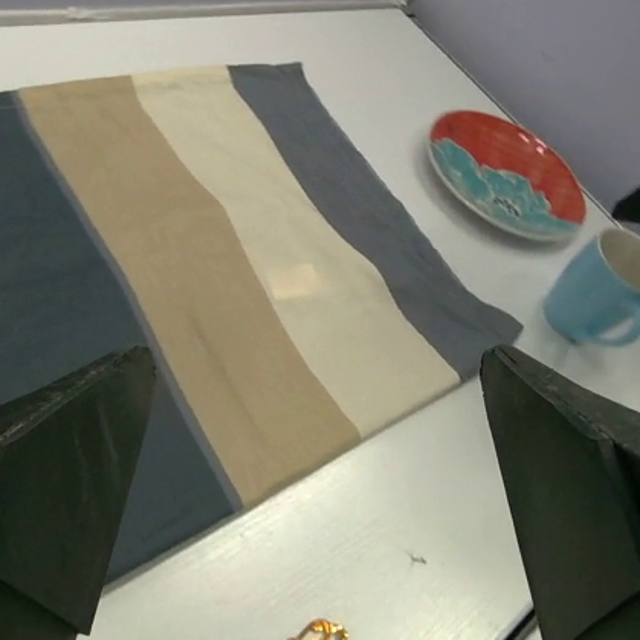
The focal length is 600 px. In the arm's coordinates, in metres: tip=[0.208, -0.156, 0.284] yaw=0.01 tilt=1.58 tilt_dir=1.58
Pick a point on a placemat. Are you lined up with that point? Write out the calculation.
Placemat: at (191, 213)
Spot straight below the gripper: (175, 593)
Error right in the picture: about -0.037 m, after correcting for the viewing angle (in raw pixels, the point is right of the landing spot)
Error up in the picture: about 0.294 m
Picture right, in the arm's axes = (cos(yaw), sin(yaw)) = (cos(0.01), sin(0.01)) = (1.000, 0.010)
Picture up, in the arm's axes = (-sin(yaw), cos(yaw)) = (-0.010, 1.000)
Move = error right * picture right + error up * picture up = -0.037 * (1.000, 0.010) + 0.294 * (-0.010, 1.000) = (-0.040, 0.294) m
Goal = tip + move = (0.208, -0.156) + (-0.040, 0.294) = (0.168, 0.138) m
Length of the move = sqrt((-0.040)^2 + 0.294^2) = 0.297 m
Lined up (within 0.02 m)? 0.297 >= 0.02, so no
